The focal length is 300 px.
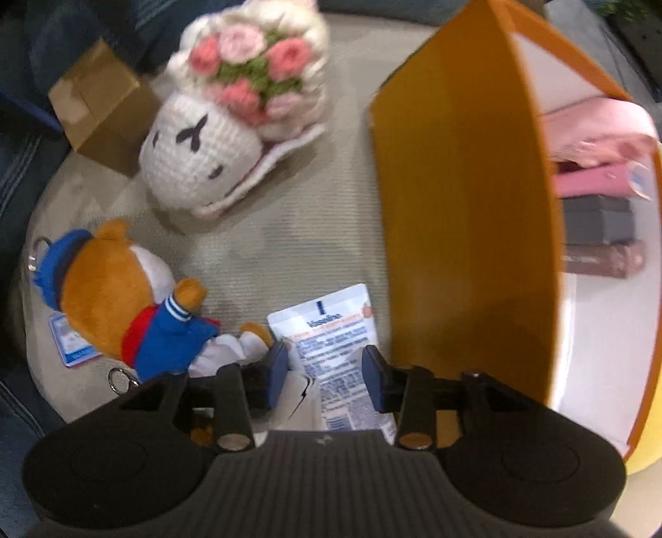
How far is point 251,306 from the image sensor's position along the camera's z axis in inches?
8.19

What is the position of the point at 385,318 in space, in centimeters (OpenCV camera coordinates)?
(4.4, 2.9, 22.8)

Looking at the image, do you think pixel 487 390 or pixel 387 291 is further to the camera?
pixel 387 291

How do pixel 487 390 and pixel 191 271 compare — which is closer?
pixel 487 390

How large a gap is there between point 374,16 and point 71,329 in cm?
36.8

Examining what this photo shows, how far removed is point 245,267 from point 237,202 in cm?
4.4

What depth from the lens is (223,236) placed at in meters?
0.200

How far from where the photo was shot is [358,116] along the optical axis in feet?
0.703

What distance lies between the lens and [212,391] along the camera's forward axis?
3.22 inches

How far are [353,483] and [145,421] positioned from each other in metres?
0.048

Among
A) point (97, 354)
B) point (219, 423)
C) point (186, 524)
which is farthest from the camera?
point (97, 354)

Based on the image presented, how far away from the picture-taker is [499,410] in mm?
73

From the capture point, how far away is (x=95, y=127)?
12.3 cm

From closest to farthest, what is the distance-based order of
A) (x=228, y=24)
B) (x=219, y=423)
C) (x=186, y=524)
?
(x=186, y=524), (x=219, y=423), (x=228, y=24)

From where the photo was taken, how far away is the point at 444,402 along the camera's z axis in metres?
0.086

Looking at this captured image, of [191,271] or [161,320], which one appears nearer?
[161,320]

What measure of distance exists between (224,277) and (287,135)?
0.101 meters

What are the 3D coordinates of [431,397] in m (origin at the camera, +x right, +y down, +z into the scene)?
(0.030, 0.034, 0.081)

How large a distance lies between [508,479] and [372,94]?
25.5cm

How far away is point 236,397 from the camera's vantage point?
76 millimetres

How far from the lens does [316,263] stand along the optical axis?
0.706ft

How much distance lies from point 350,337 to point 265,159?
0.441 ft

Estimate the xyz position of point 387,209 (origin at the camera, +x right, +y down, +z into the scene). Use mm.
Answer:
(42, -48, 210)
